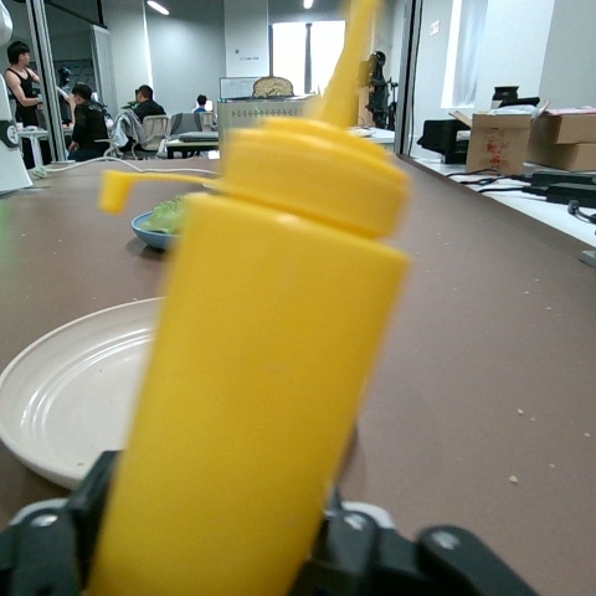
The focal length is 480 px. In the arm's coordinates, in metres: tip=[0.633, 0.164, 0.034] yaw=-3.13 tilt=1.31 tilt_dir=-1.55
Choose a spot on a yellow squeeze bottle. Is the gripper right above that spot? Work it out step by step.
Yellow squeeze bottle: at (283, 282)
Going straight down, the gripper lands at: (224, 560)
Offset right in the picture ≈ 0.020 m
Offset up in the picture ≈ -0.044 m, ignoring height (the point only appears above the landing spot because of the viewpoint)
Picture right, in the arm's axes = (cos(yaw), sin(yaw)) = (cos(-3.13), sin(-3.13)) = (-1.000, -0.012)
Picture up, in the arm's axes = (-sin(yaw), cos(yaw)) = (0.012, -1.000)
Move = offset right · picture right + offset up · picture up = 0.020 · (-1.000, -0.012) + (-0.044) · (0.012, -1.000) = (-0.021, 0.044) m
Target = tip + move = (0.633, 0.164) + (-0.021, 0.044) = (0.612, 0.208) m
Distance to move = √((-0.021)² + 0.044²) = 0.049 m
Lined up (within 0.02 m)? 0.049 ≥ 0.02, so no
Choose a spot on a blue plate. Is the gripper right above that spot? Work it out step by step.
Blue plate: at (159, 241)
Going straight down, the gripper lands at: (224, 560)
Offset right in the picture ≈ -0.088 m
Offset up in the picture ≈ 0.412 m
Picture right, in the arm's axes = (cos(yaw), sin(yaw)) = (cos(-3.13), sin(-3.13)) = (-1.000, -0.012)
Picture up, in the arm's axes = (-sin(yaw), cos(yaw)) = (0.012, -1.000)
Move = offset right · picture right + offset up · picture up = -0.088 · (-1.000, -0.012) + 0.412 · (0.012, -1.000) = (0.093, -0.411) m
Target = tip + move = (0.633, 0.164) + (0.093, -0.411) = (0.726, -0.247) m
Distance to move = √(0.093² + (-0.411)²) = 0.421 m
Lined up (within 0.02 m)? 0.421 ≥ 0.02, so no
